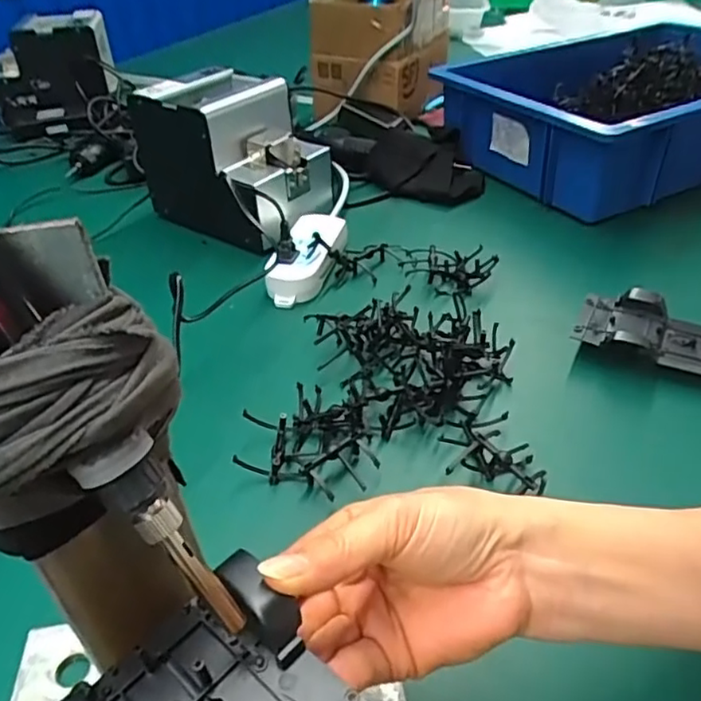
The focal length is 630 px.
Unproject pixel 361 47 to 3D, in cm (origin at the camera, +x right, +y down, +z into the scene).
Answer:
(1.6, -44.9, 93.7)

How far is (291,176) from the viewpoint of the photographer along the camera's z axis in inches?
26.59

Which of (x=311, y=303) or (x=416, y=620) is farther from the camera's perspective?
(x=311, y=303)

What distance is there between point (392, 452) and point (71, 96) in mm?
918

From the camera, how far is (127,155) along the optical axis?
0.884m

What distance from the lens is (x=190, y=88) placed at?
0.695m

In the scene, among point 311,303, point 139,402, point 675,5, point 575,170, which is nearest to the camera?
point 139,402

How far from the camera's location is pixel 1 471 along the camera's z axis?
16.4cm

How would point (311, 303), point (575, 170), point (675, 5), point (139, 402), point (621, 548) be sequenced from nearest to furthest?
point (139, 402) < point (621, 548) < point (311, 303) < point (575, 170) < point (675, 5)

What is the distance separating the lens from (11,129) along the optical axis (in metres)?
1.012

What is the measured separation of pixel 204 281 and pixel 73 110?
1.893 feet

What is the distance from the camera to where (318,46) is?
0.957m

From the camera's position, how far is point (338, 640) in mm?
243

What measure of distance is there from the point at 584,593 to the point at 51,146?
0.942 metres

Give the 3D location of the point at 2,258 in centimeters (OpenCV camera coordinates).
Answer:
(-9.5, -2.5, 17.3)

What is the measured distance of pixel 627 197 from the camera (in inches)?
28.07

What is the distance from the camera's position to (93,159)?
891 mm

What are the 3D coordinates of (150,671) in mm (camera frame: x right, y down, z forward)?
(-68, 108, 214)

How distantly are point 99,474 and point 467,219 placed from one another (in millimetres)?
638

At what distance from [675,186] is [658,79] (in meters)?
0.207

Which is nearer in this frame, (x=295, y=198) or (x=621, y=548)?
(x=621, y=548)

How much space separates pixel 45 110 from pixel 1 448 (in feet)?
3.366

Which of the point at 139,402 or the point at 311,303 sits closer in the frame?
the point at 139,402
